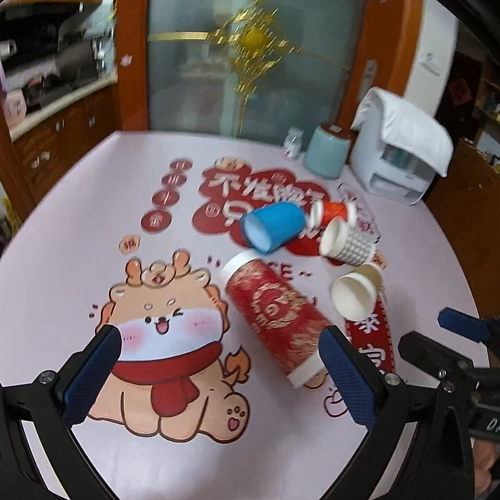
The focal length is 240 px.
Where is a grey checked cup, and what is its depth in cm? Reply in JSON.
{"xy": [347, 242], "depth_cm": 34.6}
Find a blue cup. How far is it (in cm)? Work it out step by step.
Position in the image: (274, 227)
Edge pixels: (264, 206), (285, 243)
Apparent size = sqrt((285 - 264)^2 + (243 - 206)^2) = 43 px
Physical size ≈ 6.9 cm
Depth = focal length * physical size / apparent size = 240 * 6.9 / 43 = 38.5 cm
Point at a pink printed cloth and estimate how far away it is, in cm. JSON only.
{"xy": [65, 239], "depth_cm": 37.4}
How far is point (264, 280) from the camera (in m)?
0.271
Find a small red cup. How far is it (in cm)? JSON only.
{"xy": [332, 212], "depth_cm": 39.4}
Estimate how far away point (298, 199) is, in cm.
49.8
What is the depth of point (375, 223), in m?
0.481
